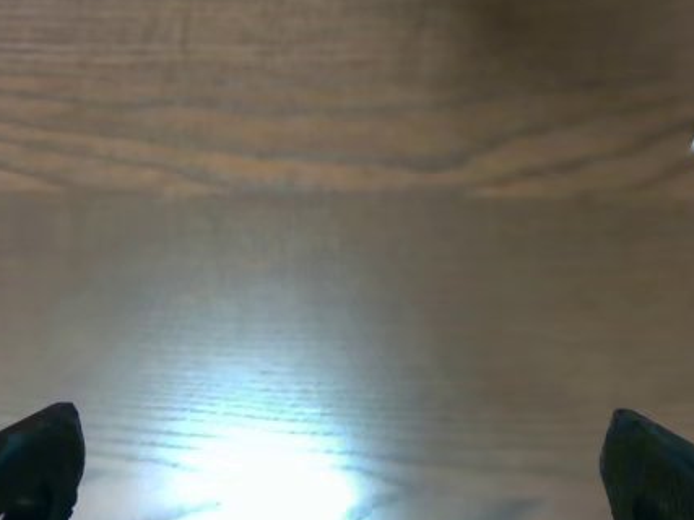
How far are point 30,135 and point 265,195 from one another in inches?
6.02

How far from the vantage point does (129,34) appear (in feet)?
1.03

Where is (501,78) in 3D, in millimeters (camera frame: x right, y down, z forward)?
(89, -104, 303)

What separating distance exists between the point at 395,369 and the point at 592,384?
11.5 centimetres

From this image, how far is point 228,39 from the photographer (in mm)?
311

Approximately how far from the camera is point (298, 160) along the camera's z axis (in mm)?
313

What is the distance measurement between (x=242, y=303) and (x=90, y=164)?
0.13 m

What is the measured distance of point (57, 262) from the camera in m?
0.33

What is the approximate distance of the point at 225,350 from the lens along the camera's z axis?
0.32 metres

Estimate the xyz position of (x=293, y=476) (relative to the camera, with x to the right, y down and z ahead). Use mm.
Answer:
(-33, 134, 325)

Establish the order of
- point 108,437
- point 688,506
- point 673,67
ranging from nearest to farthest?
point 688,506, point 673,67, point 108,437

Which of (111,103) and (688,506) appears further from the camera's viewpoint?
(111,103)

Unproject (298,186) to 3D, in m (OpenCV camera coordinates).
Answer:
(-0.029, -0.044, 0.314)

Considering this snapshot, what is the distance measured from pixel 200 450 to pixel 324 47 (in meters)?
0.26

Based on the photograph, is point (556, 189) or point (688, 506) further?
point (556, 189)

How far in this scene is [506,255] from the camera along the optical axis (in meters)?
0.31

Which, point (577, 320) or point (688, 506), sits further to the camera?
point (577, 320)

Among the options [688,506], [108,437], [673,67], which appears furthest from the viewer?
[108,437]

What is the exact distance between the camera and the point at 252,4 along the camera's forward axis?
1.014 feet

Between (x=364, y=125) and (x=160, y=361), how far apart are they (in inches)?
7.51

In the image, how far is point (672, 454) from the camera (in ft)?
0.26

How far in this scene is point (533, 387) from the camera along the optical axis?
1.026 feet
